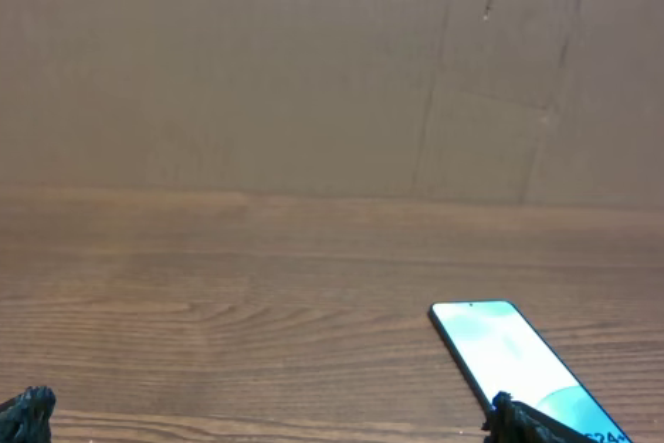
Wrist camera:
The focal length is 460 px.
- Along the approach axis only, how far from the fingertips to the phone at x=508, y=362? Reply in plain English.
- The gripper's remaining advance to be level with the phone at x=508, y=362 is 19.9 cm.
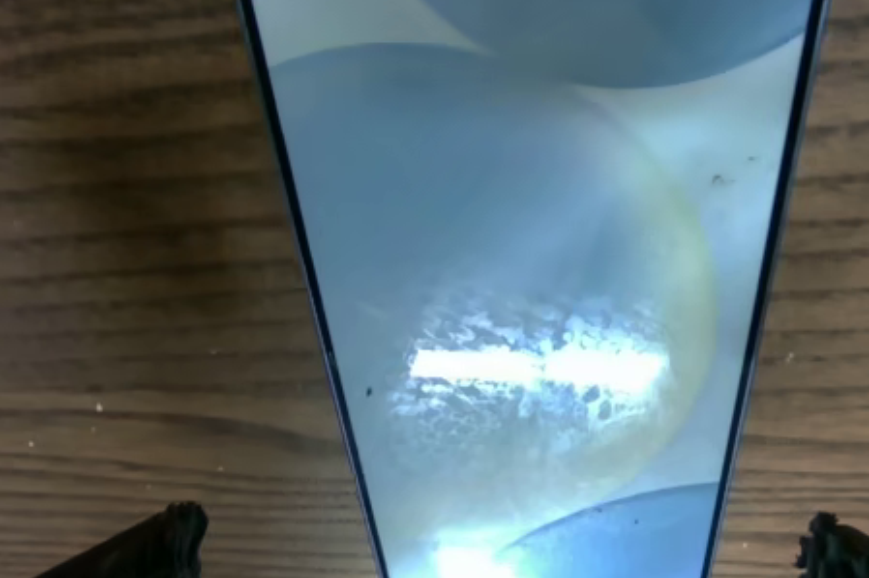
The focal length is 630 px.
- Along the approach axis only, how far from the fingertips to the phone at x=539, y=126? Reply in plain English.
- The gripper's remaining advance to be level with the phone at x=539, y=126 is 2.1 cm.
